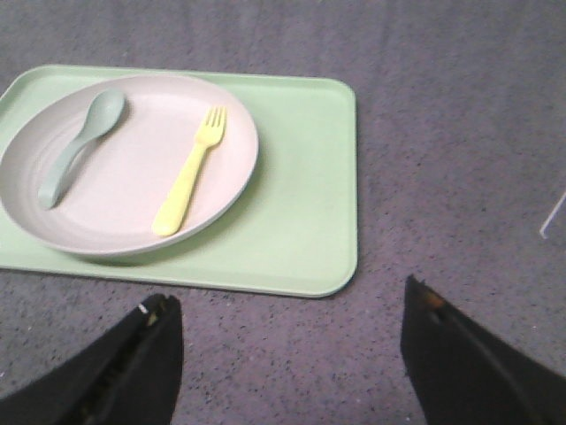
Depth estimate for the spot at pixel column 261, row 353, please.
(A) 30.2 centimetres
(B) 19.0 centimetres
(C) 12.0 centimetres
(A) 30.2 centimetres
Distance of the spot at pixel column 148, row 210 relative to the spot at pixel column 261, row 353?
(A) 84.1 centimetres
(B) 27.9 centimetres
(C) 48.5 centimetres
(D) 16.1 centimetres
(D) 16.1 centimetres
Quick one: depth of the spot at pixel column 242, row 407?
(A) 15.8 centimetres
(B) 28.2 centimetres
(B) 28.2 centimetres
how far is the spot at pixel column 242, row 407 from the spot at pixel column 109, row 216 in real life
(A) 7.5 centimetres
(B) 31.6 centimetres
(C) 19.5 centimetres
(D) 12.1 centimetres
(C) 19.5 centimetres
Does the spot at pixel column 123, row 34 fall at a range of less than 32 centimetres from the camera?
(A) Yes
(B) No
(B) No
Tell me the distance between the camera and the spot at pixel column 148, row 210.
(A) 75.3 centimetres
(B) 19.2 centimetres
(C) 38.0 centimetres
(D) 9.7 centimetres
(C) 38.0 centimetres
